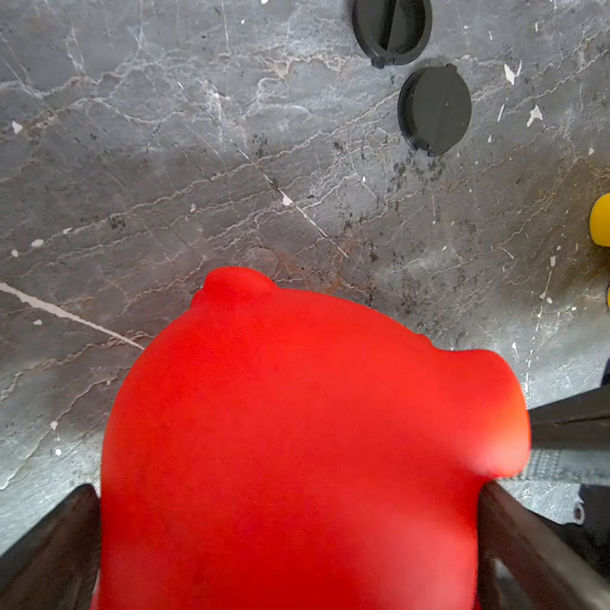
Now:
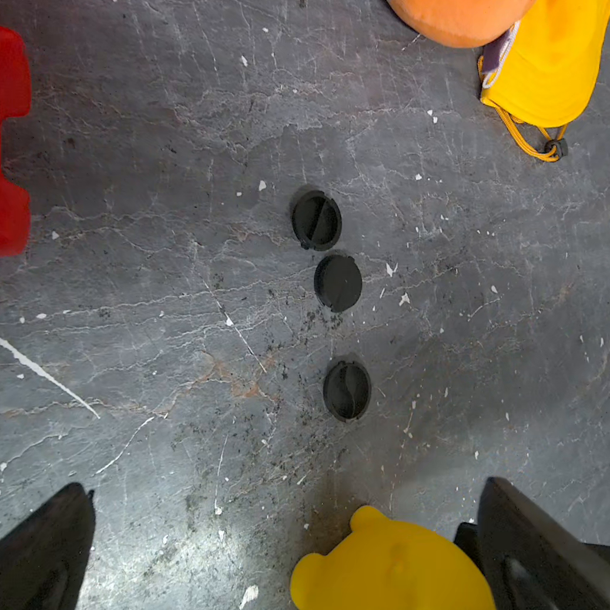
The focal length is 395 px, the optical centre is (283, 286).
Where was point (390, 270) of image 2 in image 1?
[511, 74]
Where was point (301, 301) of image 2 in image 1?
[383, 149]
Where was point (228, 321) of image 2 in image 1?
[285, 199]
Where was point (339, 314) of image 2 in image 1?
[440, 157]
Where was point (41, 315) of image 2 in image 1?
[37, 242]
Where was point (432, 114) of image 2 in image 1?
out of view
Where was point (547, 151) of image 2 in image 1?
out of view
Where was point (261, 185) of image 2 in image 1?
out of view
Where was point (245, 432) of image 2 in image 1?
hidden
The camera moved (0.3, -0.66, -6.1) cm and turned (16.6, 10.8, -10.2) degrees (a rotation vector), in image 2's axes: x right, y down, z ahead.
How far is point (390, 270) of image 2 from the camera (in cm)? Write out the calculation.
Match in image 1: (511, 74)
Lens distortion: small, but non-square pixels can throw off triangulation
Depth ≈ 28.4 cm
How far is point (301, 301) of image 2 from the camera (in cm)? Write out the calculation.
Match in image 1: (383, 149)
Lens distortion: small, but non-square pixels can throw off triangulation
Depth ≈ 24.5 cm
